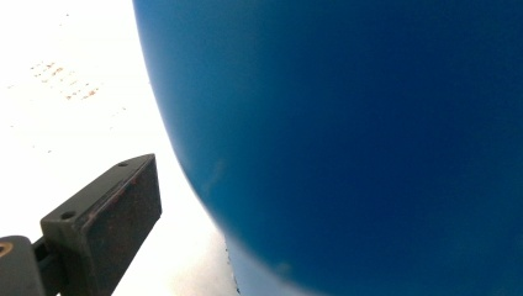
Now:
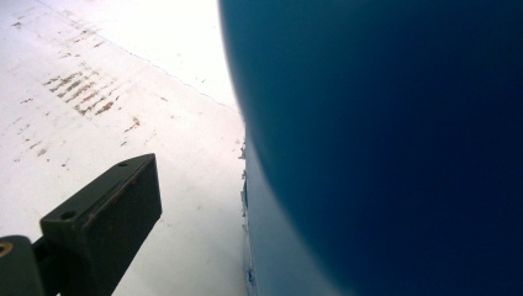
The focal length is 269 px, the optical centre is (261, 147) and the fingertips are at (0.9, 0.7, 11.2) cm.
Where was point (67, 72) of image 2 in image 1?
[50, 57]
